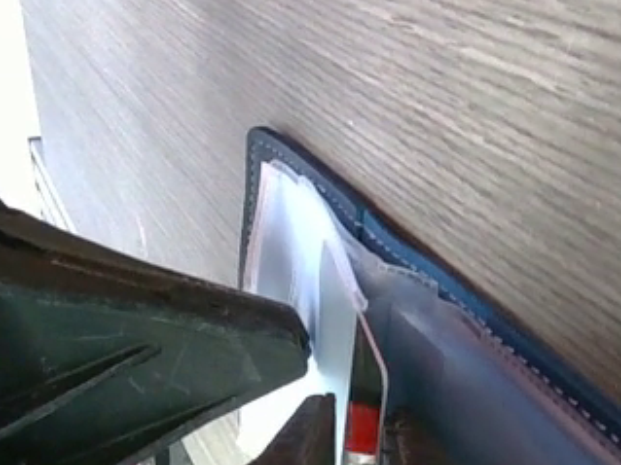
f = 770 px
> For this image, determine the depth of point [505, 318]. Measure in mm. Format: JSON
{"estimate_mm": 127}
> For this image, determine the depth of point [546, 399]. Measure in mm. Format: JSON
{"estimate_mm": 117}
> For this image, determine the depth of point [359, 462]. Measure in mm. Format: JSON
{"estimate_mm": 144}
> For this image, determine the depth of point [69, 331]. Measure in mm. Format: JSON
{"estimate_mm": 175}
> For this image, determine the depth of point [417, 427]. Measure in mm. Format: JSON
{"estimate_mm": 121}
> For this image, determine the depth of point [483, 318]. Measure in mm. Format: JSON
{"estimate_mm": 132}
